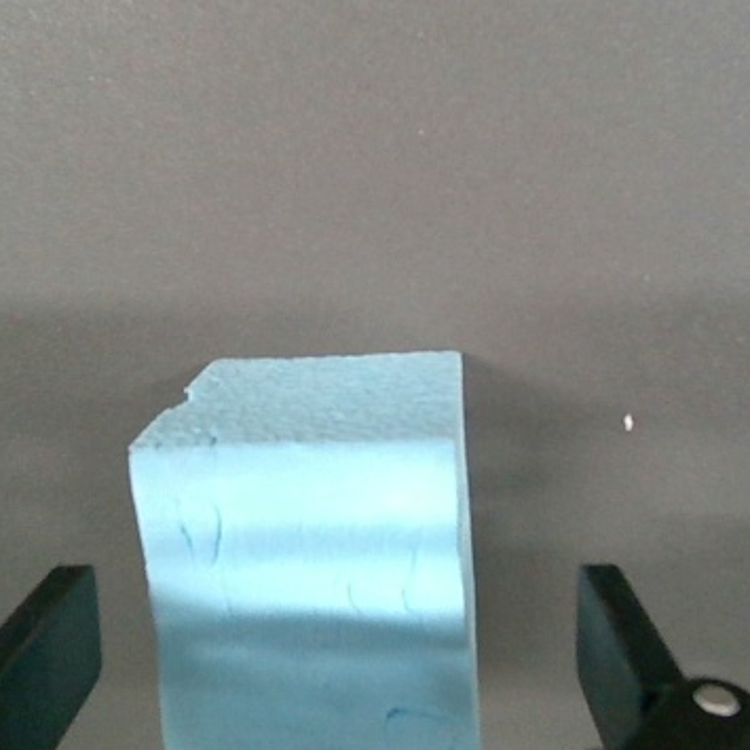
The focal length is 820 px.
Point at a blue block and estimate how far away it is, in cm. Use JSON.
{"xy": [301, 493], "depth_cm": 12.7}
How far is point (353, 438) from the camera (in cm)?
12.7
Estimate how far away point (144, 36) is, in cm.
18.1
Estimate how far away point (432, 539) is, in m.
0.13
